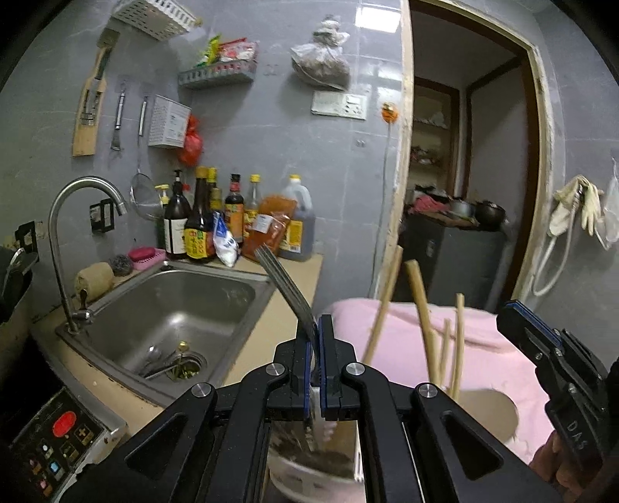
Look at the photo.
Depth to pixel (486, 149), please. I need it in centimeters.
124.5
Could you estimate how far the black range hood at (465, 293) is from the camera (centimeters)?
Not in view.
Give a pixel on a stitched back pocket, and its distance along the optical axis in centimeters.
Not visible.
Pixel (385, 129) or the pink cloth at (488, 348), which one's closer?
pink cloth at (488, 348)
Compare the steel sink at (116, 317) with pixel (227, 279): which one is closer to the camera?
steel sink at (116, 317)
